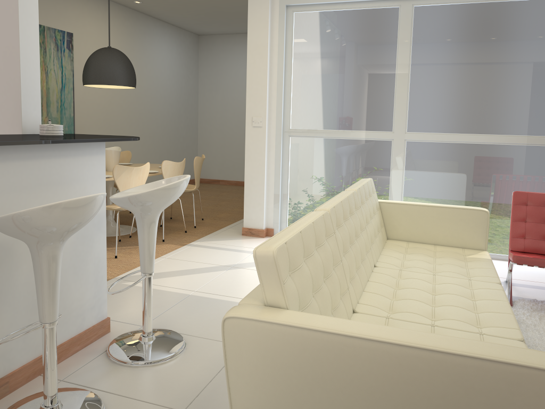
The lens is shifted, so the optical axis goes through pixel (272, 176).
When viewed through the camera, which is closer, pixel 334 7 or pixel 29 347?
pixel 29 347

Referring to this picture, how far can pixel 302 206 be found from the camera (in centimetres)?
549

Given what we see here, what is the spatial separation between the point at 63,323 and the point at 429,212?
2590 millimetres

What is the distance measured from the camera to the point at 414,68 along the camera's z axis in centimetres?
494

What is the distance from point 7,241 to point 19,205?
174mm

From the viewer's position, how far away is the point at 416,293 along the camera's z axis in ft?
8.21

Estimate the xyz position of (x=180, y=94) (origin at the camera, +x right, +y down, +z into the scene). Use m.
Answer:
(-1.87, -1.66, 9.55)

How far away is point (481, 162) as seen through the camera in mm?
4810

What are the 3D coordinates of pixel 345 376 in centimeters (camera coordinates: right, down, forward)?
(20, 56, 132)

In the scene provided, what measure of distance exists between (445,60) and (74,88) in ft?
16.5

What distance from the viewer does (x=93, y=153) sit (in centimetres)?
272

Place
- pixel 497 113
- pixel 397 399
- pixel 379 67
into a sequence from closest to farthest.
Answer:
1. pixel 397 399
2. pixel 497 113
3. pixel 379 67

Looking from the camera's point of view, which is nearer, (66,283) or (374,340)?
(374,340)

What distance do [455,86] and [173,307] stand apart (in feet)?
11.5

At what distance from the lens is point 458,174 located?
4.90m

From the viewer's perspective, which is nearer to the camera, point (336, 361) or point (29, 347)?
point (336, 361)

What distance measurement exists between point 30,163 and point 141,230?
26.1 inches

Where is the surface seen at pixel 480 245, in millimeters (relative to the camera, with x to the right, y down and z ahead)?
(1533, 508, 3466)

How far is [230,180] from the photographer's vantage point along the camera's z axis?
33.5ft

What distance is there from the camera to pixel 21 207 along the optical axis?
2.26 metres

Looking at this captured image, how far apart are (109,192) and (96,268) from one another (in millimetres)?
2952

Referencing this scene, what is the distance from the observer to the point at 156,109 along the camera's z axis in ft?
28.8

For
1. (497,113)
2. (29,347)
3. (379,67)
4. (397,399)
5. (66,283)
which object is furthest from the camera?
(379,67)
